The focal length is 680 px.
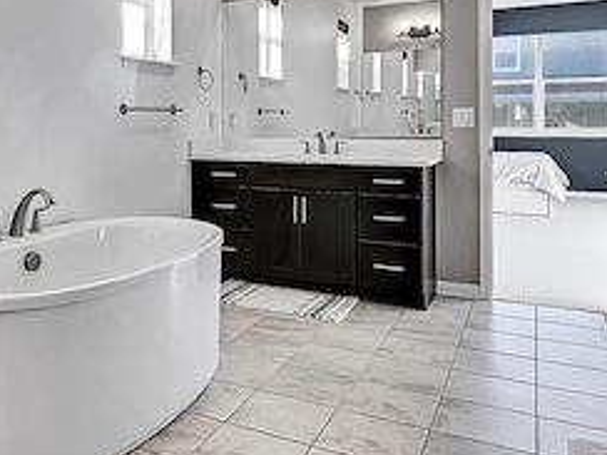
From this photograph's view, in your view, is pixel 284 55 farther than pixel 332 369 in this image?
Yes

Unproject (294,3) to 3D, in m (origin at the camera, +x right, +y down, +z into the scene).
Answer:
(-0.07, -1.58, 4.73)

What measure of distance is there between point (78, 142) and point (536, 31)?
23.9ft

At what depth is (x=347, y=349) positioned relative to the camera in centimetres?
349

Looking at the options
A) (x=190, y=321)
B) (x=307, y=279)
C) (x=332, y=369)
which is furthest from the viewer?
(x=307, y=279)

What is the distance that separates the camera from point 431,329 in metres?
3.90

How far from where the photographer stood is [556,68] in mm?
9139

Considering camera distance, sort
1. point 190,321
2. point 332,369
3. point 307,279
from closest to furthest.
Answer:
point 190,321
point 332,369
point 307,279

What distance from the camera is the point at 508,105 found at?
30.8 feet

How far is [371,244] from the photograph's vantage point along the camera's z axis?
13.9 feet

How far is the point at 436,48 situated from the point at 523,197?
415cm

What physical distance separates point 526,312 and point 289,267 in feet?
4.30

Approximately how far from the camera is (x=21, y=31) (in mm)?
2731

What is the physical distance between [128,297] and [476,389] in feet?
5.23

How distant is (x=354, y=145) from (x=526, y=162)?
434 cm

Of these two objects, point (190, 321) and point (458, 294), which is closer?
point (190, 321)

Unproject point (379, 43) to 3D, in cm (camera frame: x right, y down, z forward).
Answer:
(47, -123, 459)

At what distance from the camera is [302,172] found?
434cm

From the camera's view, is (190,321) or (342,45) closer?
(190,321)

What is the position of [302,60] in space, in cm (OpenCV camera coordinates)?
(-3, -119, 481)

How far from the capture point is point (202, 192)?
14.9 ft

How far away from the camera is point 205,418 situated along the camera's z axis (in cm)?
263

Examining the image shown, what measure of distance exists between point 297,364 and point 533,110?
23.0ft
